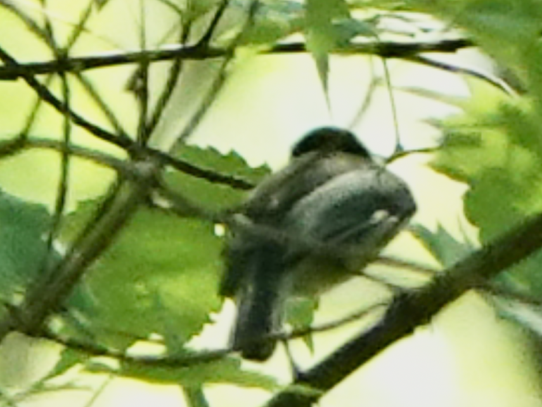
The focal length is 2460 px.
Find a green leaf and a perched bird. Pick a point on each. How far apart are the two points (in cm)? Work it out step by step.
Green leaf: pixel (190, 373), depth ≈ 76.0 cm
Perched bird: pixel (309, 232), depth ≈ 95.3 cm
Difference across the image ≈ 5.3 cm
Depth difference = 95.3 − 76.0 = 19.3 cm
Distance = √(difference across the image² + depth difference²) = √(5.3² + 19.3²) = 20.0 cm
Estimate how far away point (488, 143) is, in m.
0.767
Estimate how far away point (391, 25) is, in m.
0.762
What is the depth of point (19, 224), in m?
0.829
